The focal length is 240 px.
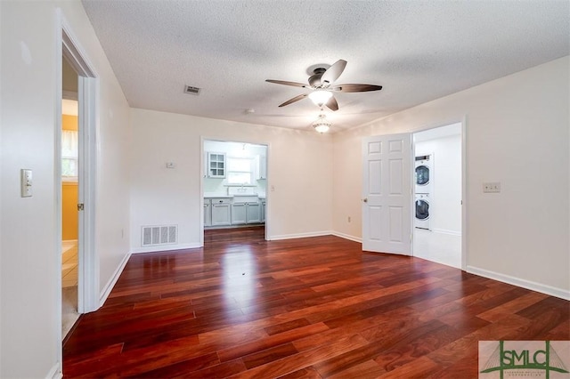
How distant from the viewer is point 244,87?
10.5ft

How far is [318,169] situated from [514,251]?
3.64 m

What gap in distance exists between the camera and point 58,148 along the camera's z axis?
1.41m

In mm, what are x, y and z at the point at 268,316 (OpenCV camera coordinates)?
(-141, 1089, 2074)

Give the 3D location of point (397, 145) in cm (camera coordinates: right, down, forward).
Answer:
(191, -75, 409)

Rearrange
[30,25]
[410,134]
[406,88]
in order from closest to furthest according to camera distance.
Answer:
[30,25]
[406,88]
[410,134]

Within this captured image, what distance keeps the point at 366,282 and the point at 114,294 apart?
8.97 feet

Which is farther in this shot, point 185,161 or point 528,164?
point 185,161

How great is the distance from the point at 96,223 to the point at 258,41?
2195mm

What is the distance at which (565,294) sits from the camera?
2436mm

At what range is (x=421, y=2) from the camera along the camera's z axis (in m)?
1.76

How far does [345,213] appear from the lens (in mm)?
5457

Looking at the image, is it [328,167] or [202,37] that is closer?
[202,37]

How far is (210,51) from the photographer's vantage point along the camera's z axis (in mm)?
2395

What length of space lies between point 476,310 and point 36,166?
132 inches

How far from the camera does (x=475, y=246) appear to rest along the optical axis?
10.4ft

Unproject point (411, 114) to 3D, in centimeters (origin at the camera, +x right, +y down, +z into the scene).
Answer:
(211, -125, 402)

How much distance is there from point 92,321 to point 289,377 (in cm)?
169

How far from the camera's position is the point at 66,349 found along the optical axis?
64.1 inches

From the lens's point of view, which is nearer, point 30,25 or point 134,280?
point 30,25

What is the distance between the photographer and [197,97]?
357cm

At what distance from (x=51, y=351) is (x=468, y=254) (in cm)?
420

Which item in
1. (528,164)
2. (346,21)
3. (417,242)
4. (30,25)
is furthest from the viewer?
(417,242)
